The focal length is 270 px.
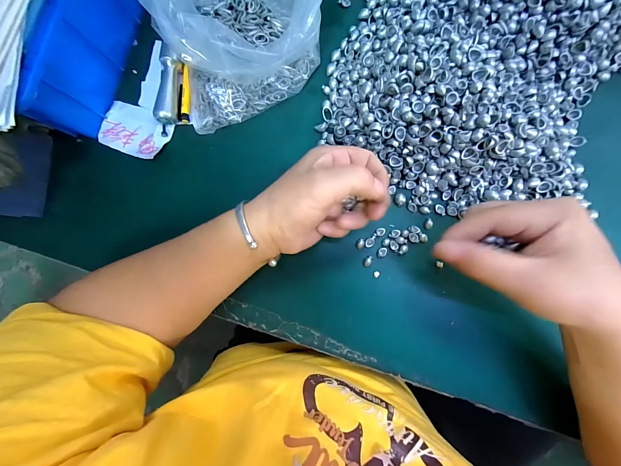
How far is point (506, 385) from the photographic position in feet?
0.831

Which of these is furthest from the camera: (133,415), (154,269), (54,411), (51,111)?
(51,111)

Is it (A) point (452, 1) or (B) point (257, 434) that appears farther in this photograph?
(A) point (452, 1)

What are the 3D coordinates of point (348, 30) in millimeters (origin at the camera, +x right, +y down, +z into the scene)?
(40, -210, 285)

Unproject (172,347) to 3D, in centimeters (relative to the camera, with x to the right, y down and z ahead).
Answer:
(-11.8, 9.9, 23.5)

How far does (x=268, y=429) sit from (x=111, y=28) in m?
0.373

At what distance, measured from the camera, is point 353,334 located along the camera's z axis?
26.3 centimetres

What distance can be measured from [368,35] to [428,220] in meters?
0.194

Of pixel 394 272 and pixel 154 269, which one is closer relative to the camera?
pixel 154 269

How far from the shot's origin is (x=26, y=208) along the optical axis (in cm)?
27.0

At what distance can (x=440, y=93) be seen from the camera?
0.234 meters

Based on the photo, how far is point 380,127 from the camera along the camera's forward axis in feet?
0.817

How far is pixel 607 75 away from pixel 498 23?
12.2 centimetres

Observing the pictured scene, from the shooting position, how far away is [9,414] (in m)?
0.122

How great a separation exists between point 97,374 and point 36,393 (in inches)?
0.96

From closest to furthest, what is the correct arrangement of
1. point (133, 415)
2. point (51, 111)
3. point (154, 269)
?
point (133, 415) < point (154, 269) < point (51, 111)

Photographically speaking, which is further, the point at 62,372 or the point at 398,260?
the point at 398,260

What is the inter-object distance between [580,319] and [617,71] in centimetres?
26.8

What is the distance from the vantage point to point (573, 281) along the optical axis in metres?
0.154

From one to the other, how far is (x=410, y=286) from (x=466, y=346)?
75 millimetres

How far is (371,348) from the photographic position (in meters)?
0.260

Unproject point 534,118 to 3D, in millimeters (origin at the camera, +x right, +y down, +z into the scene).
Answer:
(195, -99, 239)

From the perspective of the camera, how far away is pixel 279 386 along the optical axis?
18.6 cm
